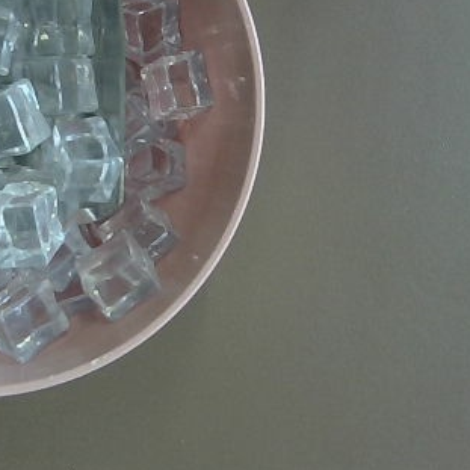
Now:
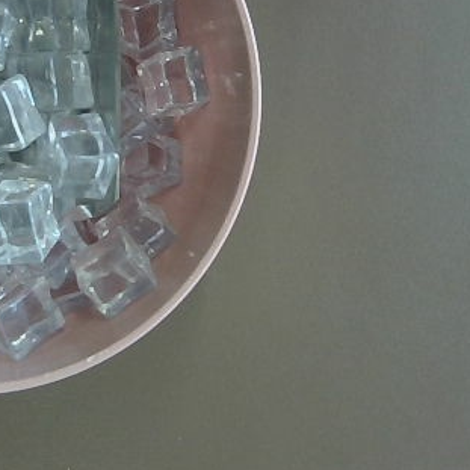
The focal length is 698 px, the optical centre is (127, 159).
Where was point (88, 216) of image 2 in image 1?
[92, 220]
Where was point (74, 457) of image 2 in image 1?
[78, 459]
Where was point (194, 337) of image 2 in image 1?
[197, 340]
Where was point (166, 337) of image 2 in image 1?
[170, 340]
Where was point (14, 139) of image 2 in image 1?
[19, 143]
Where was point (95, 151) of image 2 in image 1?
[100, 155]
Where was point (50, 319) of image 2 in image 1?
[55, 322]
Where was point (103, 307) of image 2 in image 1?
[107, 310]
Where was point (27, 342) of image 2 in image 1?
[32, 345]
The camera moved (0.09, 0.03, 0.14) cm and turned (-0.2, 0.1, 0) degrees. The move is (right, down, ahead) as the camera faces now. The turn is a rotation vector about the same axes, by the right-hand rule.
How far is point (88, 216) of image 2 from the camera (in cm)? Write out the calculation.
Same point in image 1: (92, 220)
Lens distortion: small
With the camera's turn undone = (92, 220) rotated by (0.2, -0.1, 0) degrees = (91, 218)
Disparity in x = 91 − 88 = 3 px, too small to triangulate
Depth by eye ≈ 25.9 cm
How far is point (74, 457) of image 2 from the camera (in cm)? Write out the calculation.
Same point in image 1: (78, 459)
Lens distortion: small
With the camera's turn undone = (78, 459) rotated by (0.2, -0.1, 0) degrees = (77, 456)
Disparity in x = 77 − 74 = 3 px, too small to triangulate
Depth by eye ≈ 33.4 cm
